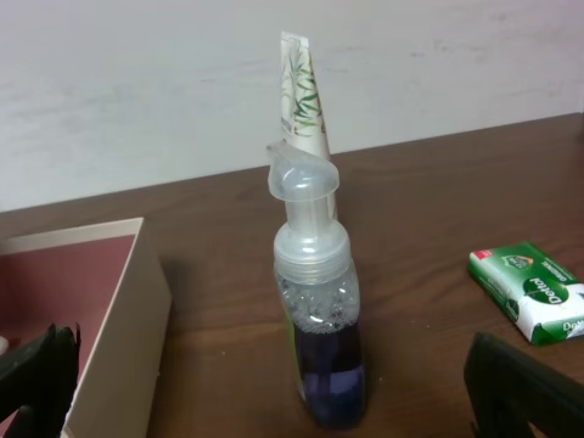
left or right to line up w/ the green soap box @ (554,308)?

Right, no doubt.

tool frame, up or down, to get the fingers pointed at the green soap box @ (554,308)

It's down.

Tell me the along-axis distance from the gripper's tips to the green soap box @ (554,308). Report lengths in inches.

That'd be 6.0 inches.

